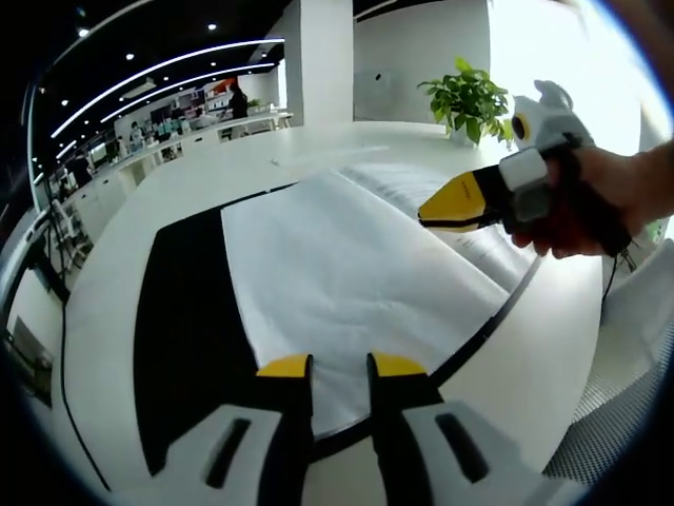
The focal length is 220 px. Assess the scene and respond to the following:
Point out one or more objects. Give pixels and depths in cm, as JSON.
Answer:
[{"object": "potted plant", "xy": [469, 100], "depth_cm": 54.6}]

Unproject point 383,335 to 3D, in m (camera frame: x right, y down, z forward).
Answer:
(0.028, 0.053, 0.131)

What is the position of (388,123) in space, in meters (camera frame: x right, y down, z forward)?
(0.253, -0.673, 1.003)

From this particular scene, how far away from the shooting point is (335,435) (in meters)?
0.09

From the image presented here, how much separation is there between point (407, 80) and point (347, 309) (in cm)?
323.6

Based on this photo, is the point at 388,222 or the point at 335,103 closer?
the point at 388,222

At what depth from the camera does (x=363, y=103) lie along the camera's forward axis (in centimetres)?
295.6

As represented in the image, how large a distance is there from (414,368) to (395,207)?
190 mm

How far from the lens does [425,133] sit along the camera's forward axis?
2.696 feet

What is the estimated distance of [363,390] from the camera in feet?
0.34

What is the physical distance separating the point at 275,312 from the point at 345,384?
0.230 feet

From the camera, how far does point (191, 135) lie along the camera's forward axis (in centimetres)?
171.1

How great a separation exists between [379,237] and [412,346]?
10.8 cm

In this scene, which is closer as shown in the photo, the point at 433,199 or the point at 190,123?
the point at 433,199

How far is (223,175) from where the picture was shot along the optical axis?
401mm

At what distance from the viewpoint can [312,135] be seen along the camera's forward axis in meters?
0.69

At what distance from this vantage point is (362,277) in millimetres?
169
